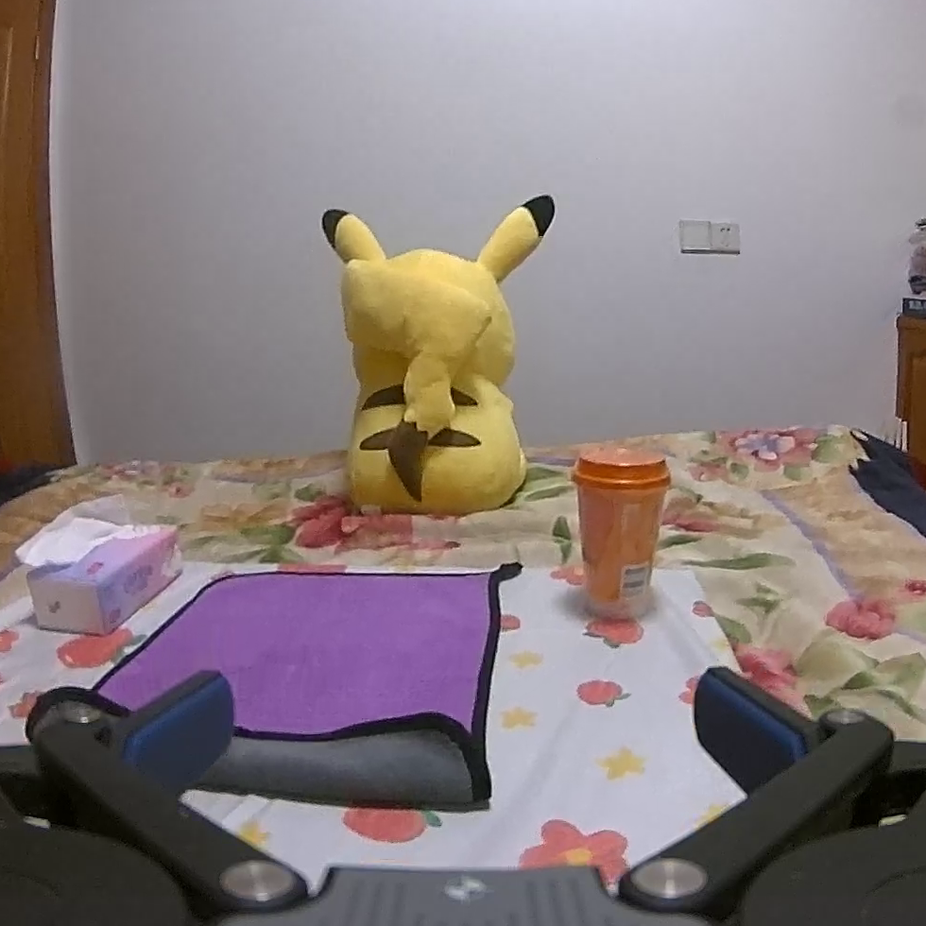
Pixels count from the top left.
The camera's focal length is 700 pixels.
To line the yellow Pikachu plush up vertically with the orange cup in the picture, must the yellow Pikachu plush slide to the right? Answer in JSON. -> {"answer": "yes"}
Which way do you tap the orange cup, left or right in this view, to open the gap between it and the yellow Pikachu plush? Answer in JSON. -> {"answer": "right"}
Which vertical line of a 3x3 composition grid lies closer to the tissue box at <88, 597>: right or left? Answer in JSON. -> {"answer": "left"}
